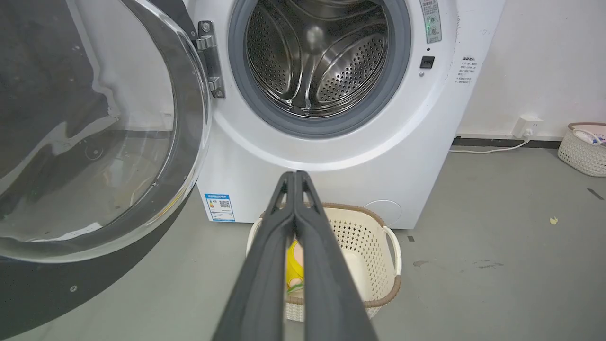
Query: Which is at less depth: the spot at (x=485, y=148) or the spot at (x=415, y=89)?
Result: spot at (x=415, y=89)
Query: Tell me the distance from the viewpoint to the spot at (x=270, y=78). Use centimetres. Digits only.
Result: 76.2
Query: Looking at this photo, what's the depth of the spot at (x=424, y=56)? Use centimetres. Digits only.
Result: 42.4
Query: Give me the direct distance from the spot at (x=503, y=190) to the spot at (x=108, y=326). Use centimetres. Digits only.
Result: 129.3
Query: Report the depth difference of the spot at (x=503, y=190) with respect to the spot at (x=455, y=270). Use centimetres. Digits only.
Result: 25.0
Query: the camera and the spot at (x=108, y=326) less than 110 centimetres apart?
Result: yes
